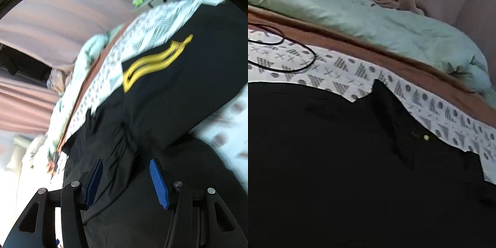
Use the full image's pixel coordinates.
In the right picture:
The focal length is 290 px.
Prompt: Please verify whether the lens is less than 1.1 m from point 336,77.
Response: yes

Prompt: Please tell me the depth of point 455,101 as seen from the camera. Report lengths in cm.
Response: 74.7 cm

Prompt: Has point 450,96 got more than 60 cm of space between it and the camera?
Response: yes

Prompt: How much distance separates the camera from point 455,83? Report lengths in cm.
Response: 87.2 cm

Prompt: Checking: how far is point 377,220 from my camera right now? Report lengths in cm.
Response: 25.5 cm

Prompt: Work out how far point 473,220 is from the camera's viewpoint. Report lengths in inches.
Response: 13.7 in

